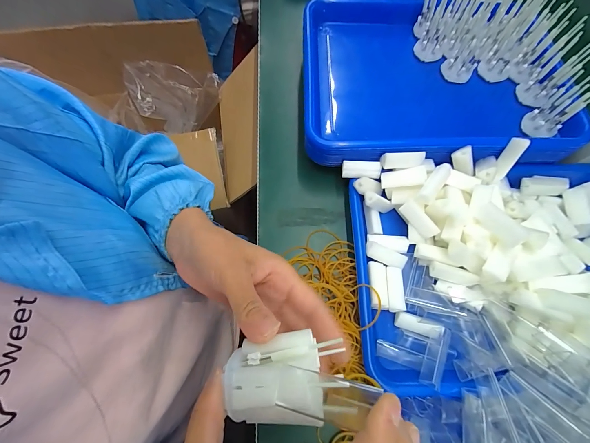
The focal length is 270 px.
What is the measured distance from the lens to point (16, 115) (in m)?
0.184

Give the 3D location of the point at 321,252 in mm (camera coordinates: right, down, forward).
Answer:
(32, 38, 327)

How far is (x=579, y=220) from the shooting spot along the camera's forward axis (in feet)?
1.021

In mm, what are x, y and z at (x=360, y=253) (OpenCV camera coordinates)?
(73, 36, 302)

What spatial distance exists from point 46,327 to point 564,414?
0.391 metres

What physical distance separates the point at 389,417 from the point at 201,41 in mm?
694

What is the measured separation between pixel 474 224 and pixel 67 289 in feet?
1.156

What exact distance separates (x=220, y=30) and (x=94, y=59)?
46.3 cm

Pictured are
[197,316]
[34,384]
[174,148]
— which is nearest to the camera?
[34,384]

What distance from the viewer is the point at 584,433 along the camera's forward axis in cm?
21.1

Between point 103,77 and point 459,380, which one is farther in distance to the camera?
point 103,77

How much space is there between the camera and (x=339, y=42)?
39.5 centimetres

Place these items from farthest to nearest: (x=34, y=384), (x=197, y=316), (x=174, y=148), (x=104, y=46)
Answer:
(x=104, y=46) > (x=174, y=148) > (x=197, y=316) > (x=34, y=384)

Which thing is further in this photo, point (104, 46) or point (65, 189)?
point (104, 46)

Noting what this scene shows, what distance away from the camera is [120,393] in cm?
20.2

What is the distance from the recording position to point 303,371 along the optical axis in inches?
5.70

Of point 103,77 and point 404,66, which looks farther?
point 103,77

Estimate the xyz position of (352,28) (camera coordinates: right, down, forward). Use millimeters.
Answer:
(86, -286, 401)

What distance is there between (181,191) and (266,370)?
0.595 ft

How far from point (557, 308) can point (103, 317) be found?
1.231 ft

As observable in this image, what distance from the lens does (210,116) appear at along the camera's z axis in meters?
0.726

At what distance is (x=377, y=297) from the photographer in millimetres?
276

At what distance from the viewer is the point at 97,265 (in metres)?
0.189
